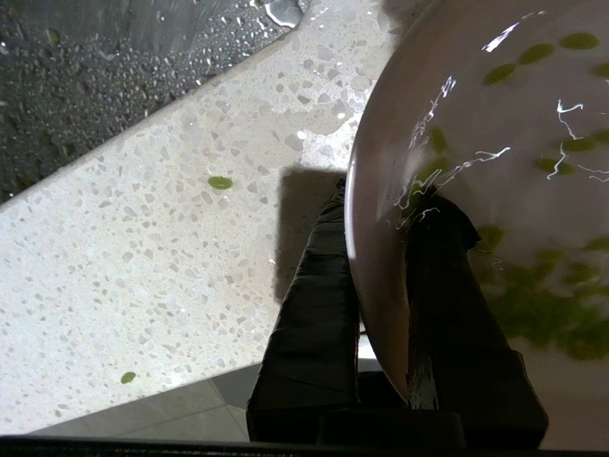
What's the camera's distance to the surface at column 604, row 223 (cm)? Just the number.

12.6

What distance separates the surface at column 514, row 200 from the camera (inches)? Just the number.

5.0

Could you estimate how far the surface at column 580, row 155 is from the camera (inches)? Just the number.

4.8

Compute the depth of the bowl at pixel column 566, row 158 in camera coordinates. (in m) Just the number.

0.122

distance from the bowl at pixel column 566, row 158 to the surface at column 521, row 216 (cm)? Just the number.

2.2

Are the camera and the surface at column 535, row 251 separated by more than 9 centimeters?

yes

